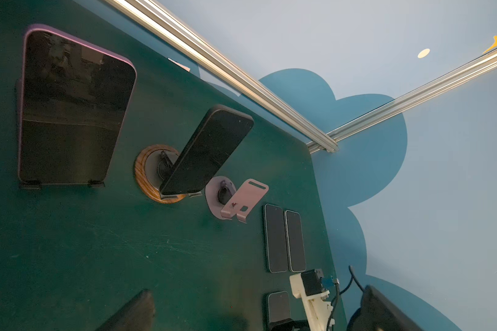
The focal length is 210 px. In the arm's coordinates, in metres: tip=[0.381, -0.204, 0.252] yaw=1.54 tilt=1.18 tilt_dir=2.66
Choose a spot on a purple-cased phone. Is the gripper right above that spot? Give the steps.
Purple-cased phone: at (76, 83)
Where the gripper would land: (101, 304)
Gap right in the picture ≈ -0.097 m
Gap up in the picture ≈ 0.146 m
Picture right, in the arm's axes = (cos(yaw), sin(yaw)) = (cos(1.54), sin(1.54)) = (0.031, 1.000)
Picture up, in the arm's axes = (-sin(yaw), cos(yaw)) = (-1.000, 0.031)
Move = gap right × picture right + gap up × picture up = -0.097 × (0.031, 1.000) + 0.146 × (-1.000, 0.031) = (-0.149, -0.092) m
Goal = tip + move = (0.381, -0.204) + (-0.149, -0.092) = (0.232, -0.296) m
Length of the move = √((-0.149)² + (-0.092)²) = 0.175 m
Lined up (within 0.02 m)? 0.175 ≥ 0.02, so no
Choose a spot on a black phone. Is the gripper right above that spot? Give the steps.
Black phone: at (275, 230)
Where the gripper would land: (101, 304)
Gap right in the picture ≈ 0.312 m
Gap up in the picture ≈ 0.143 m
Picture right, in the arm's axes = (cos(yaw), sin(yaw)) = (cos(1.54), sin(1.54)) = (0.031, 1.000)
Picture up, in the arm's axes = (-sin(yaw), cos(yaw)) = (-1.000, 0.031)
Move = gap right × picture right + gap up × picture up = 0.312 × (0.031, 1.000) + 0.143 × (-1.000, 0.031) = (-0.133, 0.316) m
Goal = tip + move = (0.381, -0.204) + (-0.133, 0.316) = (0.248, 0.112) m
Length of the move = √((-0.133)² + 0.316²) = 0.343 m
Lined up (within 0.02 m)? 0.343 ≥ 0.02, so no
